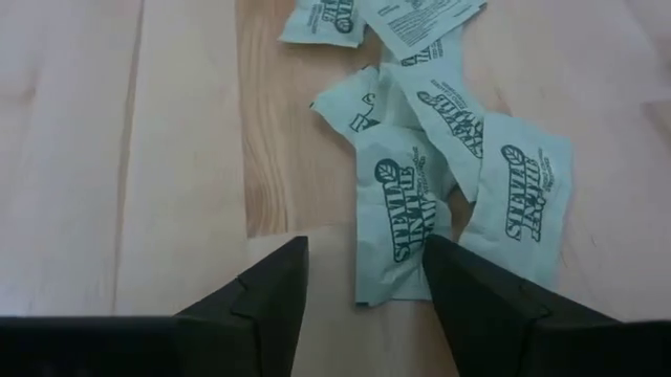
Question: Which side should I shove the pale green-and-white packet at 448,109 from, right or left, so it slides out of the frame across the more distant side edge?
Answer: Right

Question: Suppose two grippers wait at opposite side edges of the image. Which one, right or left, has the longer reach to the pale green-and-white packet at 448,109?
Answer: Left

Question: Would at least one of these be false in the camera view: 'the small crinkly green-and-white packet at 511,235 is right of the gripper', 'the gripper is left of the small crinkly green-and-white packet at 511,235'?
Answer: No

Question: Once the picture is rotated 180 degrees, which would have the smaller top-origin y pixel value, the small crinkly green-and-white packet at 511,235 or the pale green-and-white packet at 448,109?
Answer: The small crinkly green-and-white packet

Question: If a pan meant to centre the small crinkly green-and-white packet at 511,235 went the right way but far too far, which edge of the view would the small crinkly green-and-white packet at 511,235 drift toward, left or right?
Answer: Left

